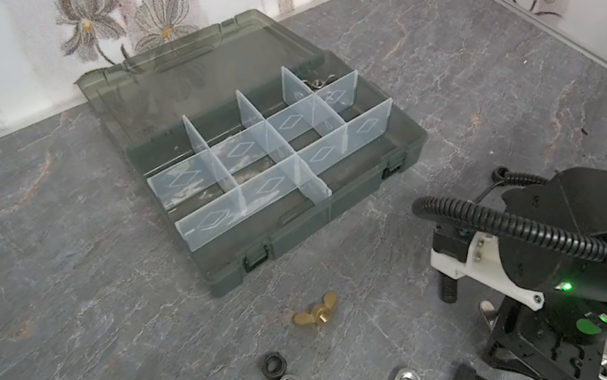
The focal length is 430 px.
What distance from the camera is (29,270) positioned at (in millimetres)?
463

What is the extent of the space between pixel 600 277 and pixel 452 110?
41.0 centimetres

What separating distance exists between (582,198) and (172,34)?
2.055 feet

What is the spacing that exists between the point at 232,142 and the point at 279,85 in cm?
12.9

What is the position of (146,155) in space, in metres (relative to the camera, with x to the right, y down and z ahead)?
(-0.183, -0.037, 0.516)

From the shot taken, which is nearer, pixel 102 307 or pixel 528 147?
pixel 102 307

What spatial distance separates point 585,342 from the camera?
300 millimetres

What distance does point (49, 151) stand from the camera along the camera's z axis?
1.843 feet

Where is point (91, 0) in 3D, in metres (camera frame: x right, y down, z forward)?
(-0.282, -0.236, 0.590)

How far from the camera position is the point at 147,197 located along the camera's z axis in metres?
0.52

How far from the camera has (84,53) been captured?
0.62 m

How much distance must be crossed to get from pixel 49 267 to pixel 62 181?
112 mm

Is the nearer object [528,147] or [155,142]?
[155,142]

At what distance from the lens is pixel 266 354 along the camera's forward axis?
1.331ft

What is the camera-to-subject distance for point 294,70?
1.926 feet

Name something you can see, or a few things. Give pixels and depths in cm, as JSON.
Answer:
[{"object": "dark grey plastic organiser case", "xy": [296, 245], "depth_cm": 47.3}]

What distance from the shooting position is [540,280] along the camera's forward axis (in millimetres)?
229

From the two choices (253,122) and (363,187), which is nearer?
(363,187)
